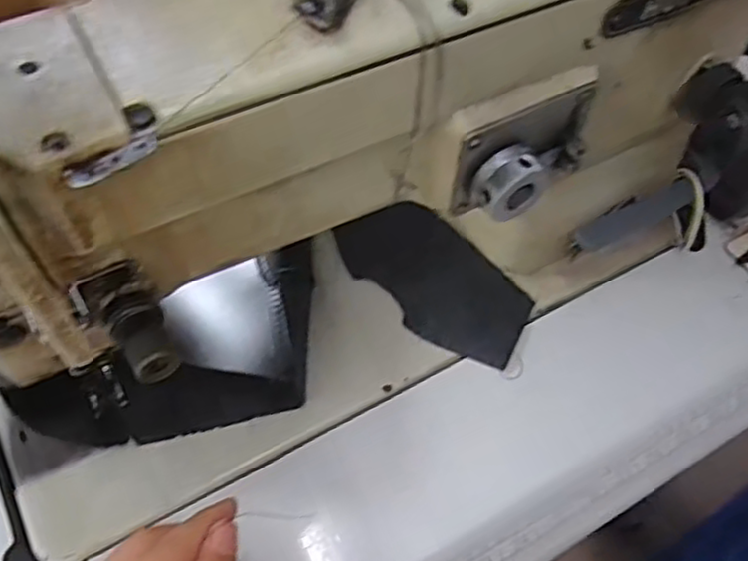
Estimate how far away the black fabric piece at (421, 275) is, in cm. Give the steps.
Edges: (348, 222), (505, 367)
Physical size ≈ 14.3 cm
Size in pixels = √((505 − 348)² + (367 − 222)²) = 214 px
Focal length ≈ 700 px
Distance = focal length × physical size ÷ size in pixels = 700 × 14.3 ÷ 214 = 46.8 cm
